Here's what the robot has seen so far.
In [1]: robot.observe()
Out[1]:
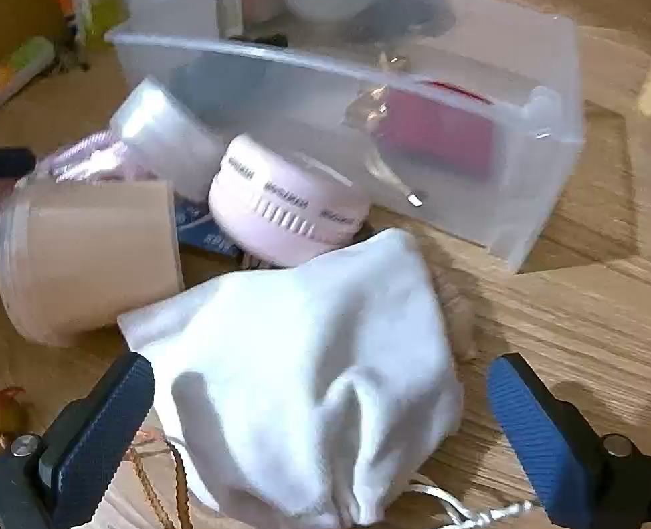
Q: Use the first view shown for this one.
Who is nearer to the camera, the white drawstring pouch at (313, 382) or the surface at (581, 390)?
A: The white drawstring pouch at (313, 382) is closer to the camera.
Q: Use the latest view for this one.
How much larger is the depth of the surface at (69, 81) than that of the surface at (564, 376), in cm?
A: 16.5 cm more distance.
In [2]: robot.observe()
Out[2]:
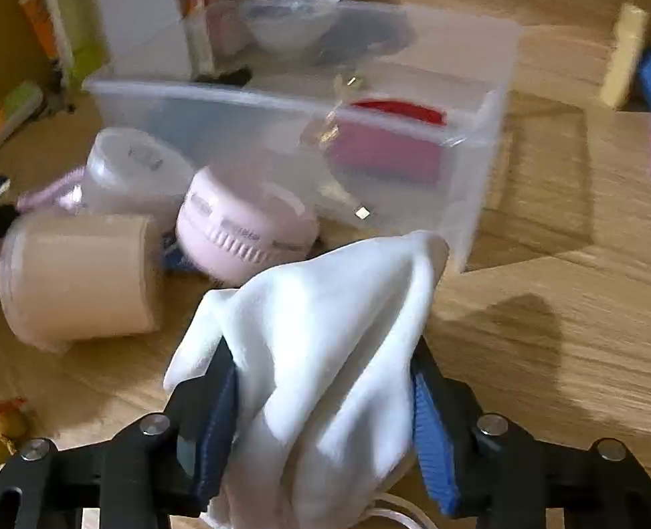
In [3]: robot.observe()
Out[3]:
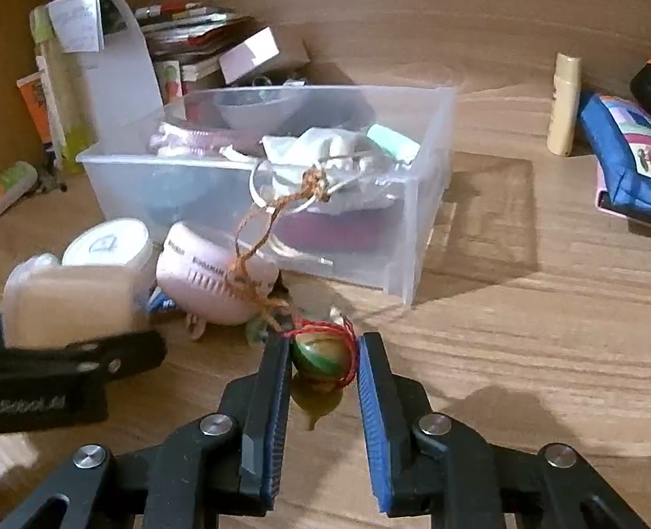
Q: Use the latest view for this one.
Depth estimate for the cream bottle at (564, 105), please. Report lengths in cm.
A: Roughly 32.1 cm from the viewpoint.
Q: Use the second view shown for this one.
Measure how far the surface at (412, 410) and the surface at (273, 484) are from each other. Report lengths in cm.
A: They're about 3.8 cm apart.
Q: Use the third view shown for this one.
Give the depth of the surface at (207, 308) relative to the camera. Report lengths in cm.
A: I'd say 18.9 cm.
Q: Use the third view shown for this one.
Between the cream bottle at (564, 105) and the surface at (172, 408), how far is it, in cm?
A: Close to 39.5 cm.
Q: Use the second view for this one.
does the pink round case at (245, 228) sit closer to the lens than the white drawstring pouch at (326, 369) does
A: No.
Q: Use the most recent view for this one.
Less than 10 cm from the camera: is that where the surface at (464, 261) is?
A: No.
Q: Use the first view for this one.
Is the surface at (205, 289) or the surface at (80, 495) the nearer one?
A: Pretty sure it's the surface at (80, 495).
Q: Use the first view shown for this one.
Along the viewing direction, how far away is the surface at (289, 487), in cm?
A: I'd say 9.3 cm.
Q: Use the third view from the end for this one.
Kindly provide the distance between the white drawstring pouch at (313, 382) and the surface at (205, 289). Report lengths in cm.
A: roughly 5.3 cm
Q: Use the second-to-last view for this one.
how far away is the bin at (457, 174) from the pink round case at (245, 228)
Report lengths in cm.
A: Just about 8.7 cm.
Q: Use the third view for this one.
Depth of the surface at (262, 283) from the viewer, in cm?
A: Its depth is about 20.1 cm.
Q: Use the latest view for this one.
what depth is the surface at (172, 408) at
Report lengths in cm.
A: Close to 18.1 cm.
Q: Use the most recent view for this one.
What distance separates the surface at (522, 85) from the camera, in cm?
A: 37.0 cm or so.
